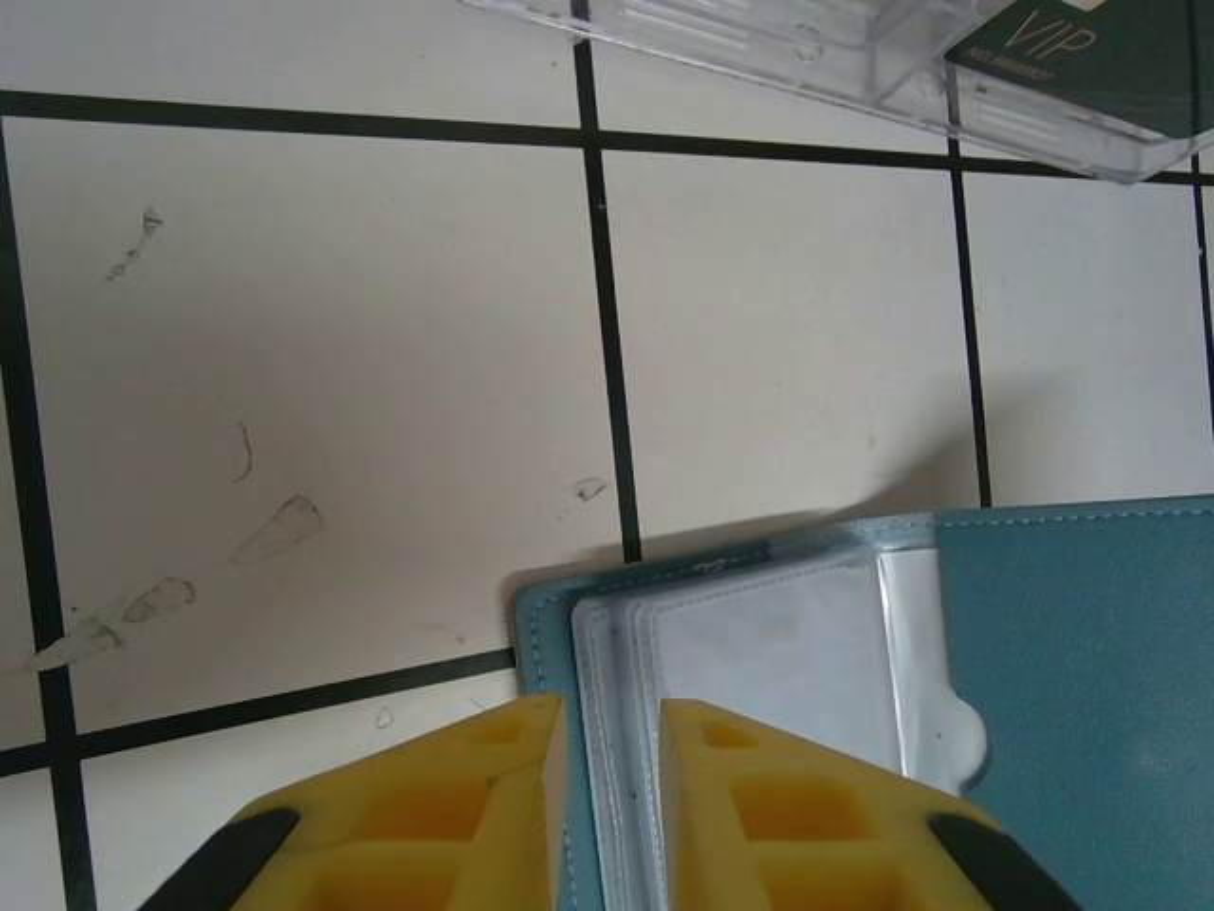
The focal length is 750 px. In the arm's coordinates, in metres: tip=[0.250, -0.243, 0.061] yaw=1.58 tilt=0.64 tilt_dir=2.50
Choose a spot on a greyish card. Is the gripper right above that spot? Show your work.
Greyish card: at (782, 665)
Spot straight below the gripper: (497, 650)
Gap right in the picture ~ 0.053 m
Gap up in the picture ~ -0.004 m
Picture right, in the arm's axes = (cos(yaw), sin(yaw)) = (cos(1.58), sin(1.58)) = (-0.009, 1.000)
Picture up, in the arm's axes = (-sin(yaw), cos(yaw)) = (-1.000, -0.009)
Move = gap right * picture right + gap up * picture up = 0.053 * (-0.009, 1.000) + (-0.004) * (-1.000, -0.009) = (0.004, 0.053) m
Target = tip + move = (0.250, -0.243) + (0.004, 0.053) = (0.254, -0.190) m
Length of the move = sqrt(0.004**2 + 0.053**2) = 0.053 m
Lined up (within 0.02 m)? 0.053 >= 0.02, so no
